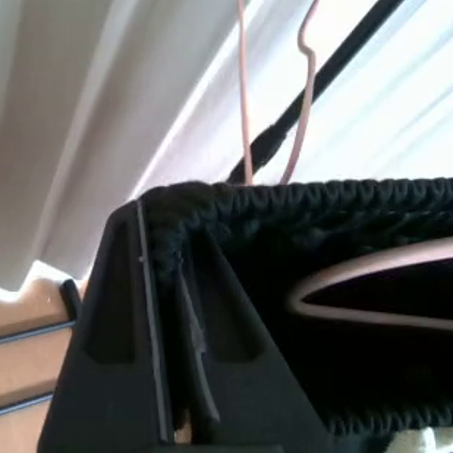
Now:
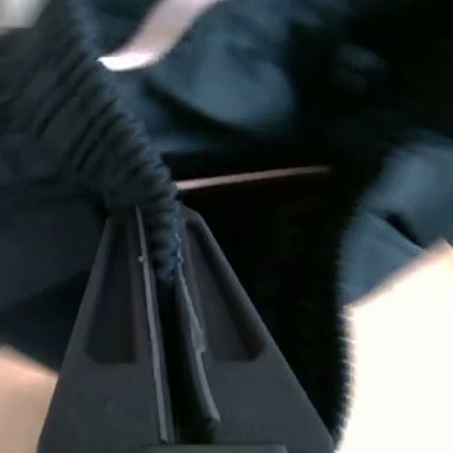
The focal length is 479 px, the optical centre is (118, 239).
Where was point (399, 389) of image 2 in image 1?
out of view
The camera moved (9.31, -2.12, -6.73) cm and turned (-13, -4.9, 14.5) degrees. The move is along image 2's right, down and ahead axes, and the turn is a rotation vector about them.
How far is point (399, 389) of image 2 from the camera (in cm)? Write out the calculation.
In image 1: out of view, so can't triangulate
Estimated depth ≈ 125.3 cm
